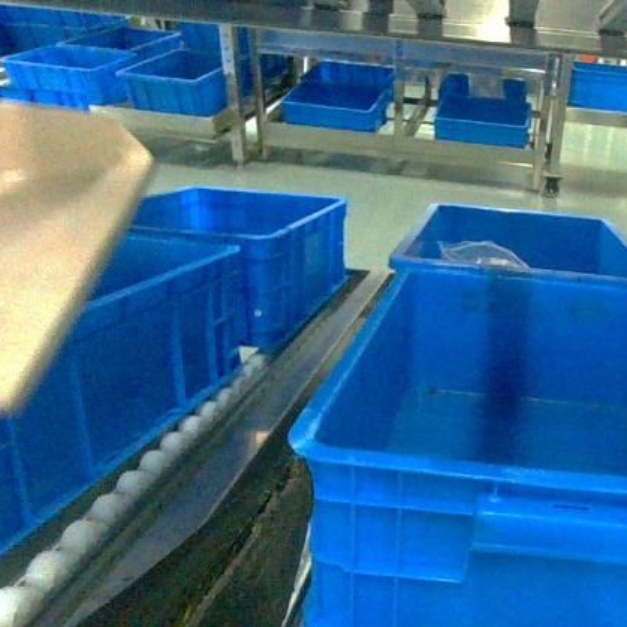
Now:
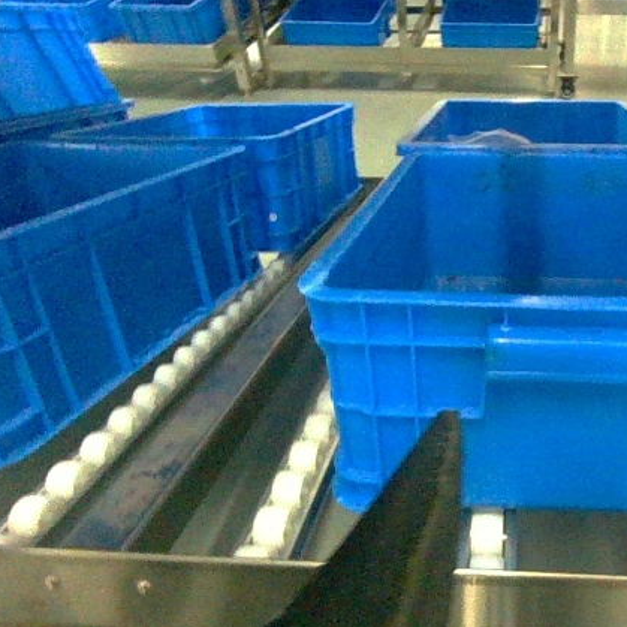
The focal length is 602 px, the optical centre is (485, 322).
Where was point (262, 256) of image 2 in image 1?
[242, 351]
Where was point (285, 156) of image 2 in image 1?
[277, 255]
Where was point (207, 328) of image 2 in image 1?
[178, 430]
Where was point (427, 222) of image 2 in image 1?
[412, 334]
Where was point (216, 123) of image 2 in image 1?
[209, 206]
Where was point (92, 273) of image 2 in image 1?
[70, 380]
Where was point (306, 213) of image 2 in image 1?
[291, 308]
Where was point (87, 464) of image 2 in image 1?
[32, 590]
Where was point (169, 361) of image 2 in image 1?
[135, 467]
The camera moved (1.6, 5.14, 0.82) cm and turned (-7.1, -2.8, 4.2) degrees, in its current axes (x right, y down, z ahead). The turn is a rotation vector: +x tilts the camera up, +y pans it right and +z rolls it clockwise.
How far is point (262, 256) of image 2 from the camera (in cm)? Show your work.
Same point in image 1: (242, 351)
Lens distortion: small
Corrected for the turn = (242, 351) rotated by (7.1, 2.8, -4.2) degrees = (276, 293)
Parallax in y = 293 − 256 = 37 px
Pixels from centre = 293 − 322 = -29 px
Depth = (focal length × move down − pixels from centre × move ahead) / parallax = (602 × 5.14 − (-29) × 0.82) / 37 = (3094.28 − (-23.78)) / 37 = 3118.06 / 37 = 84.3 cm
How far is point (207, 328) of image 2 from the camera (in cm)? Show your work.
Same point in image 1: (178, 430)
Lens distortion: small
Corrected for the turn = (178, 430) rotated by (7.1, 2.8, -4.2) degrees = (224, 373)
Parallax in y = 373 − 328 = 45 px
Pixels from centre = 373 − 322 = 51 px
Depth = (focal length × move down − pixels from centre × move ahead) / parallax = (602 × 5.14 − 51 × 0.82) / 45 = (3094.28 − 41.82) / 45 = 3052.46 / 45 = 67.8 cm
